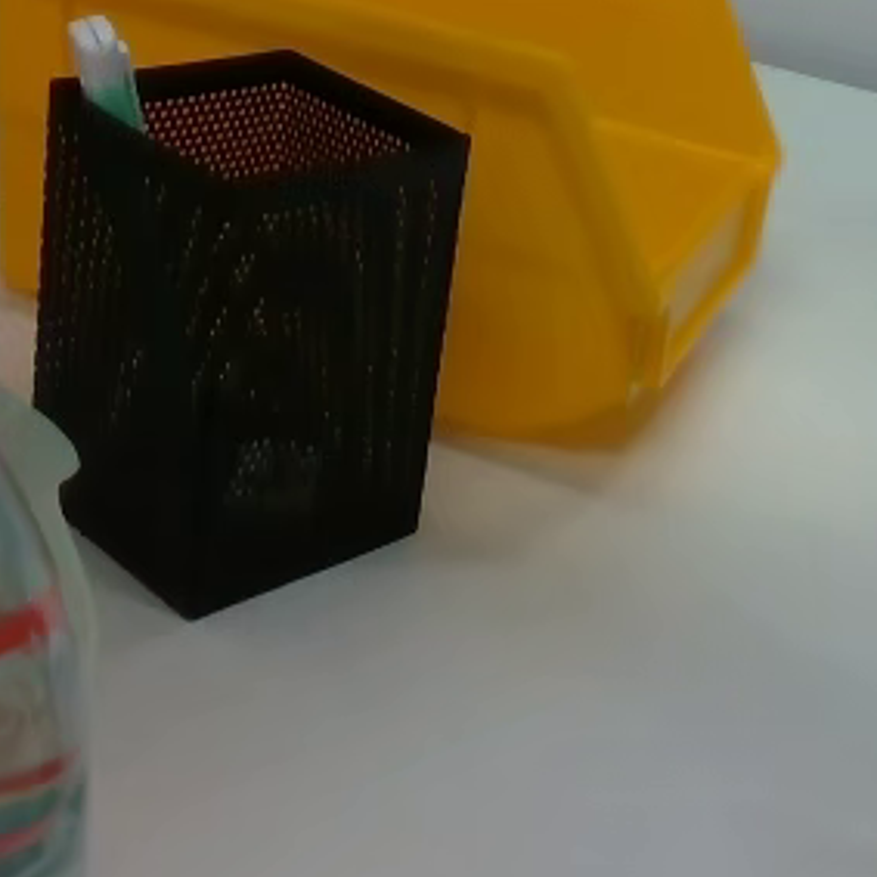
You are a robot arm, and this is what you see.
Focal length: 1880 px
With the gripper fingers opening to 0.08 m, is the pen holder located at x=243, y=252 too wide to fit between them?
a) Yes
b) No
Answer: a
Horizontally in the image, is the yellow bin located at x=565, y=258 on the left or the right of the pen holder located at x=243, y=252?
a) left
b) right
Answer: b
